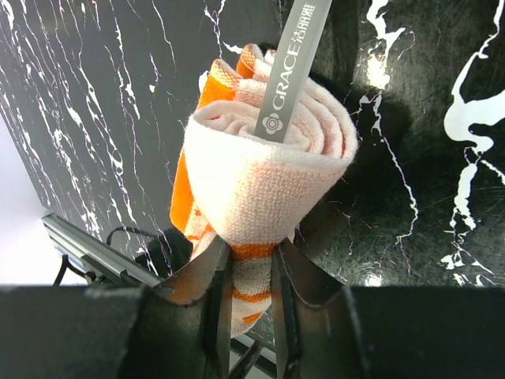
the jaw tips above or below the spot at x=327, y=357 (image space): Above.
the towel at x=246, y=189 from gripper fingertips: 0.051 metres.
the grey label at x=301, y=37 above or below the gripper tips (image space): Above.
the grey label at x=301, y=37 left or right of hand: Right.
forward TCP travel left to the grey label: 0.041 metres.
